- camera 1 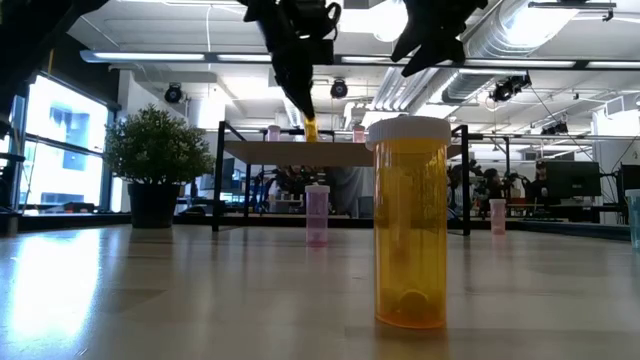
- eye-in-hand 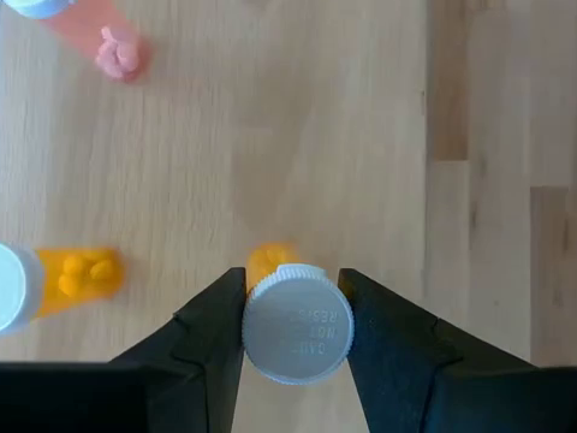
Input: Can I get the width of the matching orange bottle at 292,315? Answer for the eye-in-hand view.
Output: 24 mm
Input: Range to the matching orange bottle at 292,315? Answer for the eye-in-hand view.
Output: 85 mm
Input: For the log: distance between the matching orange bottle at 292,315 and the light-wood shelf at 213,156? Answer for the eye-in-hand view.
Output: 95 mm
